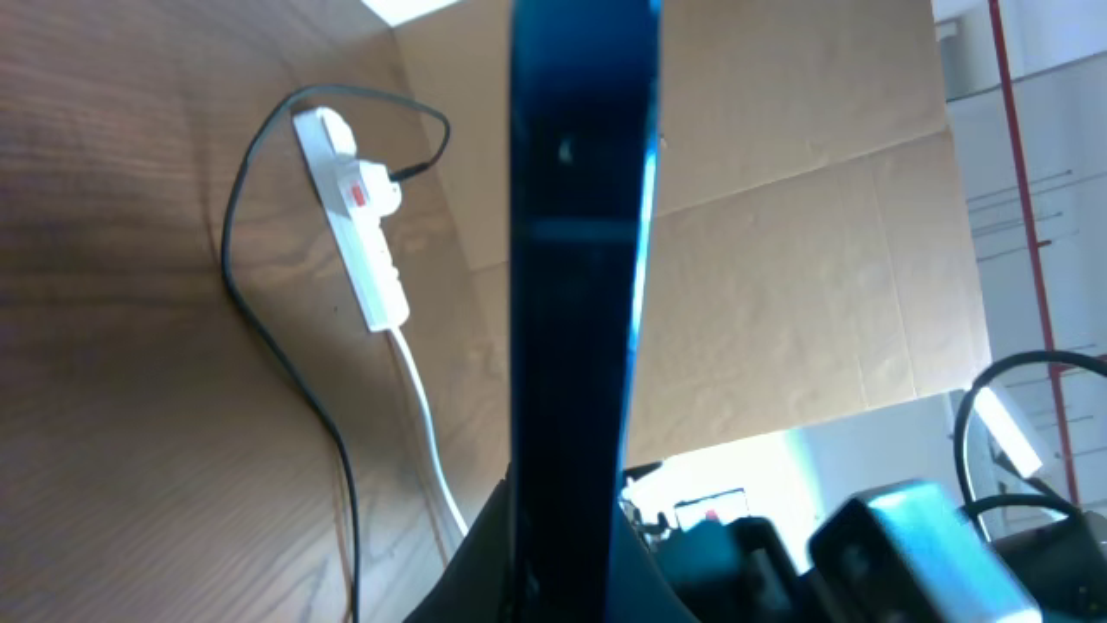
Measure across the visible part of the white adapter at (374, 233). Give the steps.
Real size ≈ 20.5 cm
Edges: (328, 108), (406, 317)
Size in pixels = √((406 − 328)² + (317 − 108)²) = 223 px
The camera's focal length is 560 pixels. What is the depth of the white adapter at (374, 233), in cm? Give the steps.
Distance from the camera = focal length × real size ÷ size in pixels = 560 × 20.5 ÷ 223 = 51.5 cm
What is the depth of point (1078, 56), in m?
2.331
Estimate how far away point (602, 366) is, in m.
0.052
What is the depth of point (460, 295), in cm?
87.2
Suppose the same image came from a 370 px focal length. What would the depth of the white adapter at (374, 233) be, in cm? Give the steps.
Distance from the camera = focal length × real size ÷ size in pixels = 370 × 20.5 ÷ 223 = 34.0 cm
